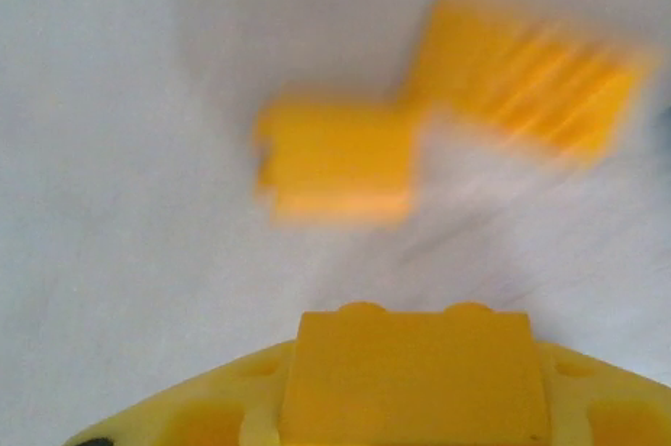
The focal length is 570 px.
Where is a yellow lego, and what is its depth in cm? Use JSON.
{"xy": [338, 164], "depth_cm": 15.0}
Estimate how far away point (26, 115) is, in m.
0.150
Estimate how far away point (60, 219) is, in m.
0.163
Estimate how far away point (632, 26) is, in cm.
16.1
